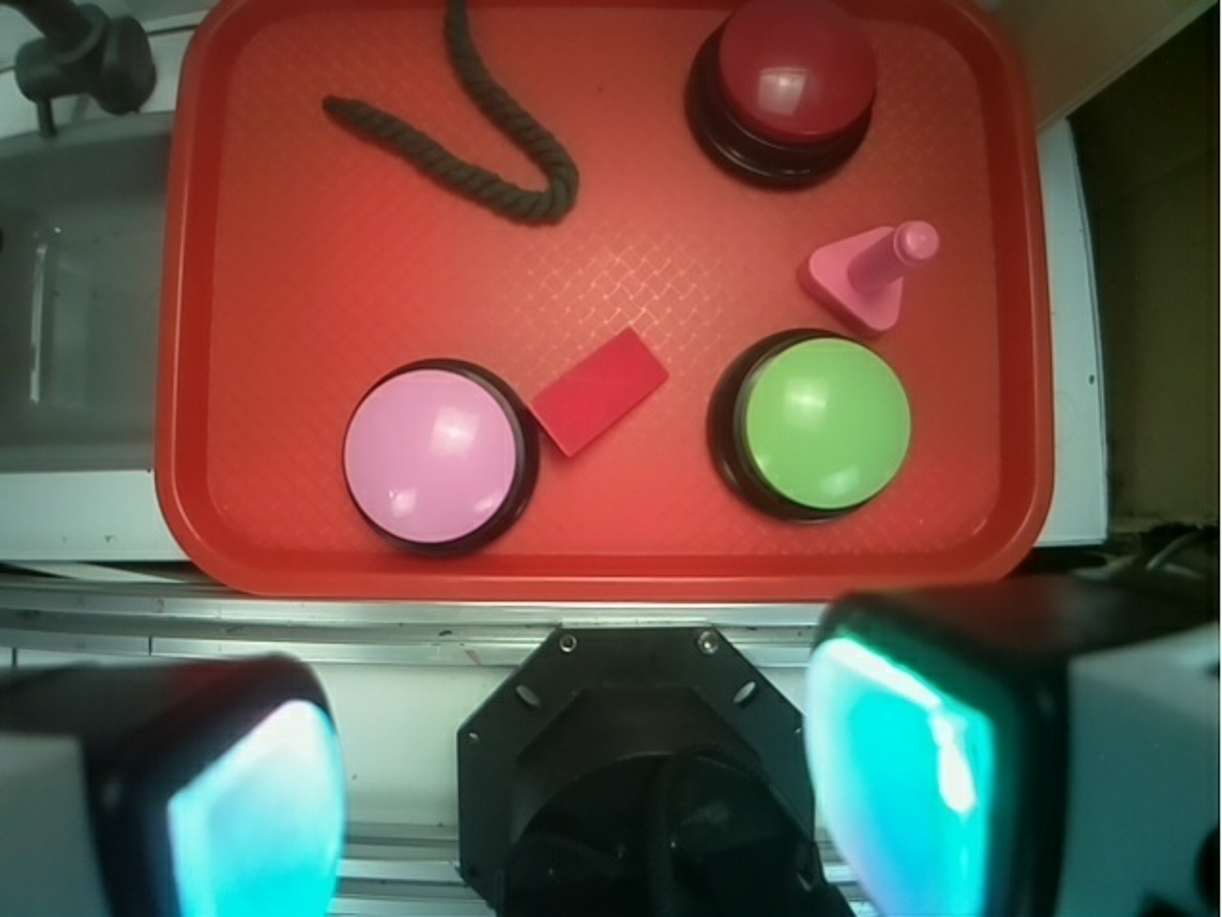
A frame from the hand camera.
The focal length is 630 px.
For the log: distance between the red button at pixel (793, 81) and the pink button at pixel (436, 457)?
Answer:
They're about 21.8 cm apart.
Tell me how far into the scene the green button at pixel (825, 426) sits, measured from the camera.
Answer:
Roughly 25.7 cm.
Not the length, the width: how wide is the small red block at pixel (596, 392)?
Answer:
Approximately 3.0 cm.
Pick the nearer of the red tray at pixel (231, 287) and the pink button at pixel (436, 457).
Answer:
That would be the pink button.
